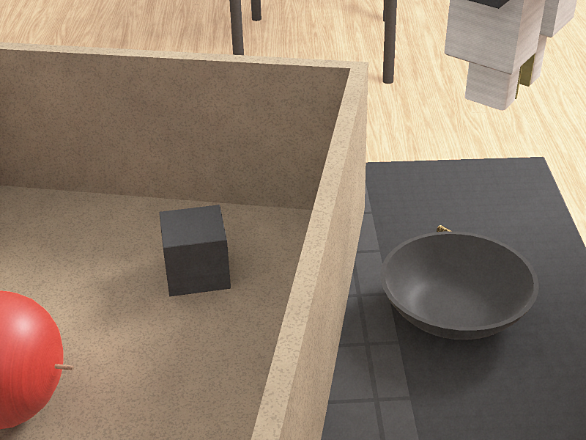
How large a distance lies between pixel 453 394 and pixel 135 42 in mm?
2204

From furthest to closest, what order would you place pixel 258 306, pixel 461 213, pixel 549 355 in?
pixel 461 213, pixel 258 306, pixel 549 355

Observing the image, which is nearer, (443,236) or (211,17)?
(443,236)

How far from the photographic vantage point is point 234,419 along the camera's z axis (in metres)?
0.522

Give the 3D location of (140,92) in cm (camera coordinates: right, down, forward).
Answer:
(-10.8, -8.9, 65.3)

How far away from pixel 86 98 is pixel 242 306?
7.65 inches

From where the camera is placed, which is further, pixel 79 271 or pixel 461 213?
pixel 461 213

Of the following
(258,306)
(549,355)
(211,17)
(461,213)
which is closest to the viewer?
(549,355)

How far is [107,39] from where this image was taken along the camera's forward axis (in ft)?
8.557

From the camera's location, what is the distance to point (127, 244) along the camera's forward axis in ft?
2.157

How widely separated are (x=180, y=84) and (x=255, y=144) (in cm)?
6.8

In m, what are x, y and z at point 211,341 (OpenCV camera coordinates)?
(-0.051, 0.075, 0.574)

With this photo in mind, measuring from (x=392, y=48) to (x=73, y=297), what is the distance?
1793mm

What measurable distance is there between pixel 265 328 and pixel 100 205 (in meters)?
0.189

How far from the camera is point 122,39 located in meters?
2.606

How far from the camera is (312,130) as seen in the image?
64.7 cm

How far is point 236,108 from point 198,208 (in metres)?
0.079

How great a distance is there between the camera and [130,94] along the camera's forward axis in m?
0.656

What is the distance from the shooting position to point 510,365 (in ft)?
1.826

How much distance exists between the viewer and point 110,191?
70.9 centimetres

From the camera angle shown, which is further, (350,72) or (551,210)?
(551,210)

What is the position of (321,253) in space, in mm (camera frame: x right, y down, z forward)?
(14, 16, 452)

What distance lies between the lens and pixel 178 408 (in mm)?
530
